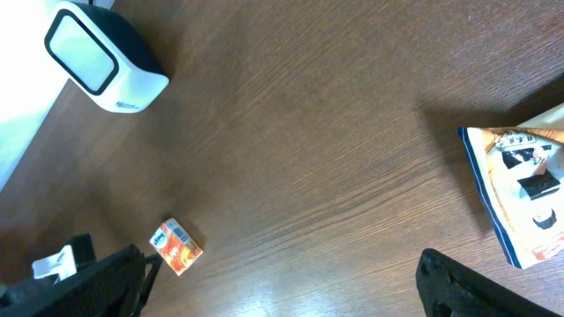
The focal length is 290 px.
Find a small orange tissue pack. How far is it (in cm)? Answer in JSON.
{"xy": [174, 245], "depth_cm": 44.2}
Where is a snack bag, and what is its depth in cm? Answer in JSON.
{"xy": [515, 154], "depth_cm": 21.3}
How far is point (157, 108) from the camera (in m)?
0.417
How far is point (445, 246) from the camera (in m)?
0.297
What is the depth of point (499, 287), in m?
0.067
